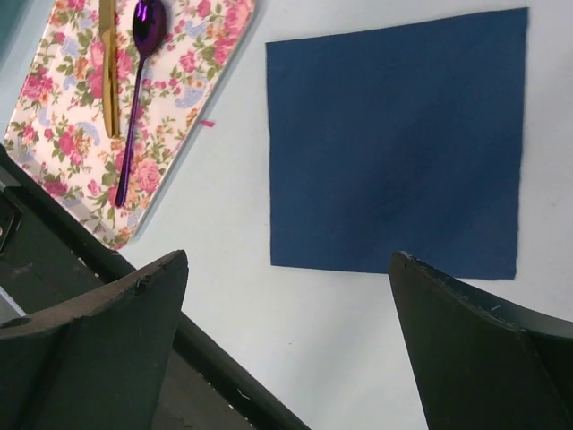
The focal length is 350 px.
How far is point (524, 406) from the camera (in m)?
0.066
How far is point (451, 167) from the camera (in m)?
0.272
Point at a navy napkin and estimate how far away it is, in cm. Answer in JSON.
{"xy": [394, 144], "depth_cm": 28.4}
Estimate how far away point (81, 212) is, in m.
0.391
